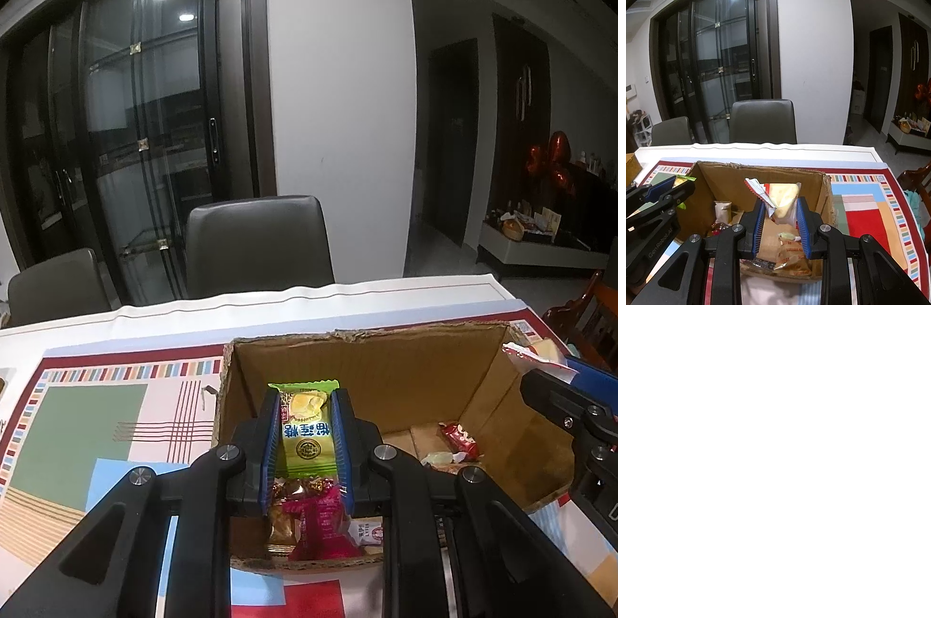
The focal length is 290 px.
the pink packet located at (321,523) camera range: 0.19 m
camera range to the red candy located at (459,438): 0.25 m
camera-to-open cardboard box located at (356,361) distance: 0.22 m
